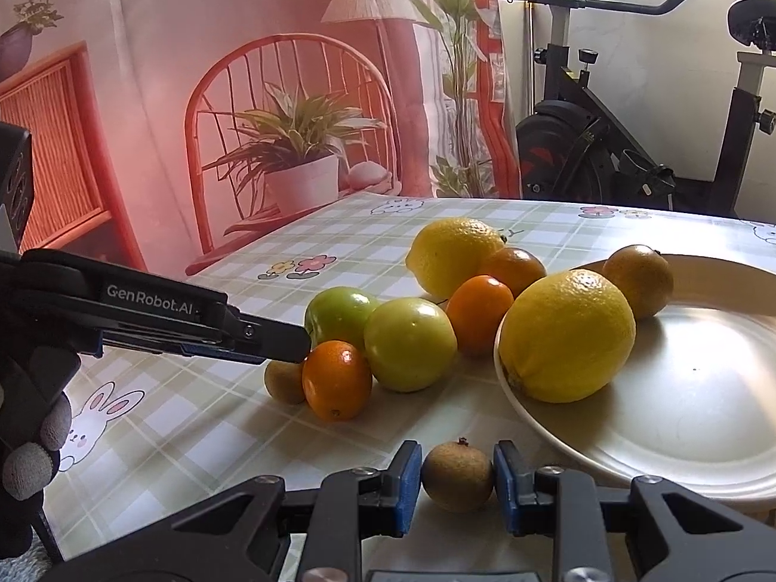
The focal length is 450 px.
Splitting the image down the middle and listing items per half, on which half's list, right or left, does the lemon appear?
right
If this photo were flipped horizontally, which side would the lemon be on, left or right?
left
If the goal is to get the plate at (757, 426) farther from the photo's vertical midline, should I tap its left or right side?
left
